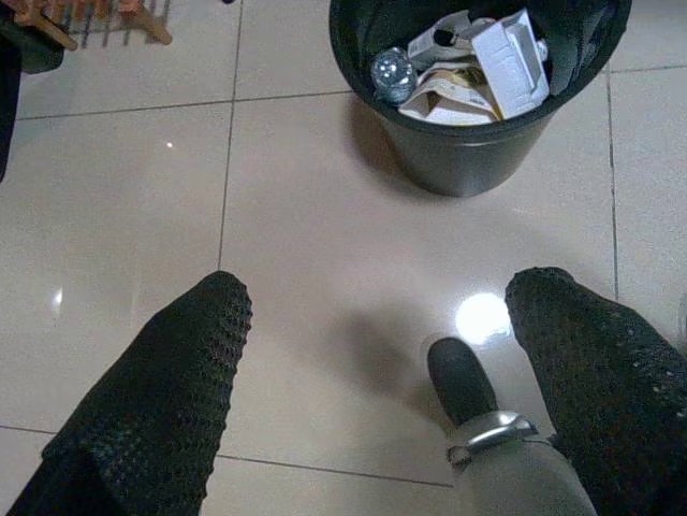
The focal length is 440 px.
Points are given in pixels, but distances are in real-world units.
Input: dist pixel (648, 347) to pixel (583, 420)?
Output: 0.6in.
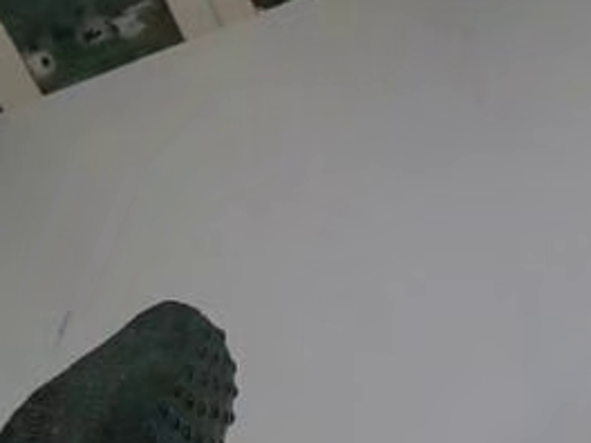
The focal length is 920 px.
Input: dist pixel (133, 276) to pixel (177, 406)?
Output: 11.1in.
